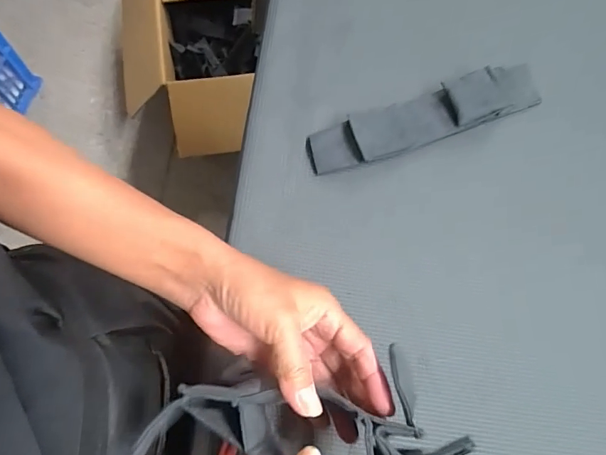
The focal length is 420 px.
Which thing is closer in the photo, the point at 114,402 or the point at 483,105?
the point at 114,402

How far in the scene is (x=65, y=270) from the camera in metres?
0.347

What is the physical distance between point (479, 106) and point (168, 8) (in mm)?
1198

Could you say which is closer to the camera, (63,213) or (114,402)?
(63,213)

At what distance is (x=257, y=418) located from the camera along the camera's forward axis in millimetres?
256

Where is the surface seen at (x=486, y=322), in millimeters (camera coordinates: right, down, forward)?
(316, 163, 718)

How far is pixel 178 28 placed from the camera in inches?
50.32

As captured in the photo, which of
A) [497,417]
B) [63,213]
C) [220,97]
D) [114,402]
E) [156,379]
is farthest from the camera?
[220,97]

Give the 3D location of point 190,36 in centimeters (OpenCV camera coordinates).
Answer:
(-34.4, -58.3, 127.7)

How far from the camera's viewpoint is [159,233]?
0.824ft

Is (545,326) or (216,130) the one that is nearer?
(545,326)

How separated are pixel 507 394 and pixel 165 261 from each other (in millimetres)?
641

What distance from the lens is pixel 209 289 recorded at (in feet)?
0.822

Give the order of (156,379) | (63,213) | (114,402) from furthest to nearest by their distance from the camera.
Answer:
1. (156,379)
2. (114,402)
3. (63,213)

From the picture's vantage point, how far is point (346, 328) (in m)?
0.261

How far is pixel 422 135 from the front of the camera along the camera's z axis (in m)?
0.373

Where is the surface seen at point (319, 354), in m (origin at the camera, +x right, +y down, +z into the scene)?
(0.011, 0.086, 0.283)

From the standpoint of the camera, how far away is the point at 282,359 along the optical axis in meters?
0.234

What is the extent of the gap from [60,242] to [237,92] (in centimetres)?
79.0

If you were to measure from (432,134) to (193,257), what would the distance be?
0.244 metres

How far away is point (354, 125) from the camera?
36.2cm

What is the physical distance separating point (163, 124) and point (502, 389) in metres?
0.910

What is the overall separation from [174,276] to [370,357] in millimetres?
129
